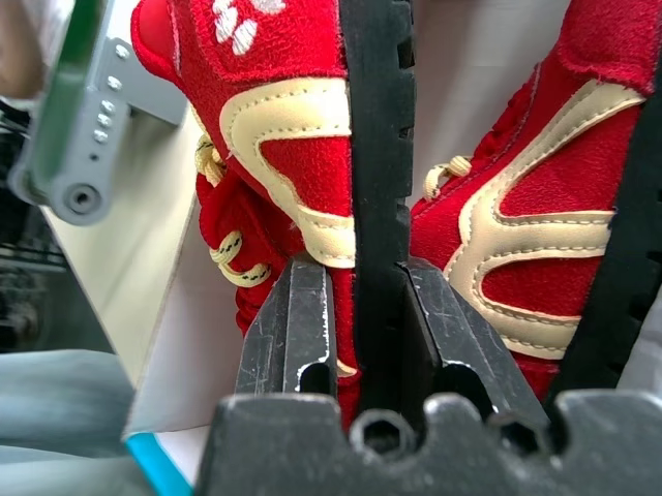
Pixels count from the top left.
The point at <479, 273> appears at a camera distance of 4 inches.
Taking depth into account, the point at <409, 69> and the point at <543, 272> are 2 inches apart.
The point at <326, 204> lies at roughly 3 inches from the camera.
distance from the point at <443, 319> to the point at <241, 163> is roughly 2 inches
